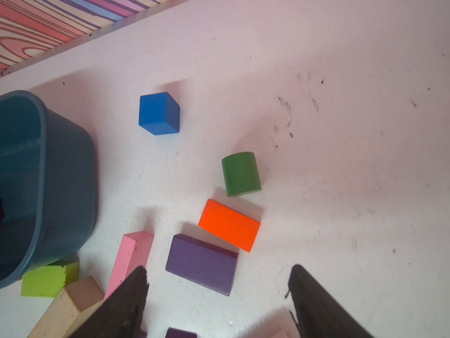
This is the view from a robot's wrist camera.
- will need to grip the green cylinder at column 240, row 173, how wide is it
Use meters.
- 0.029 meters
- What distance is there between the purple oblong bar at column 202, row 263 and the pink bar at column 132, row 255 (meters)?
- 0.064 meters
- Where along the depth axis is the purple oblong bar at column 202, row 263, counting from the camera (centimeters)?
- 16.7 centimeters
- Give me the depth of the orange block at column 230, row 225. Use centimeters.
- 16.6 centimeters
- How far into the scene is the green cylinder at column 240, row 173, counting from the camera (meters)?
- 0.156 meters
